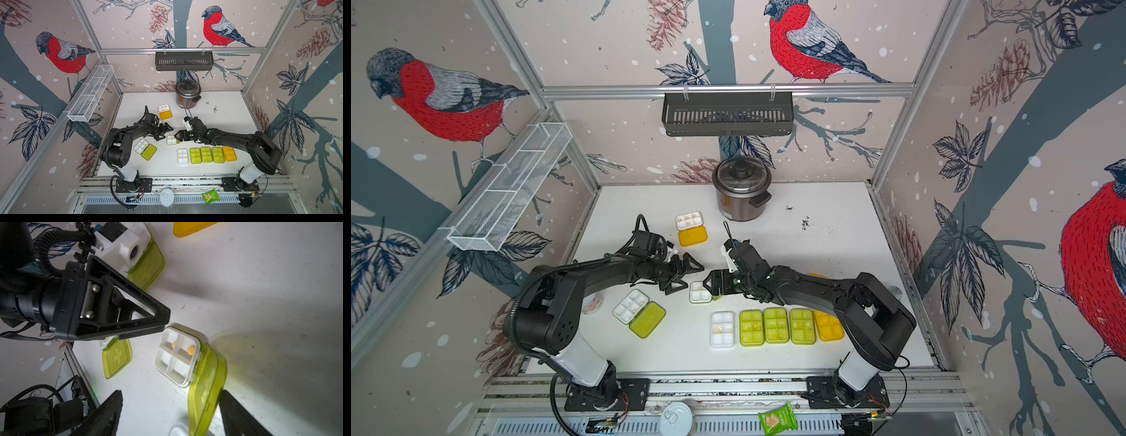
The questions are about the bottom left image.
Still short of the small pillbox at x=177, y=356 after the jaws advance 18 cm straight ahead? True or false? False
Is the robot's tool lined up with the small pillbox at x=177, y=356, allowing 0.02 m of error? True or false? False
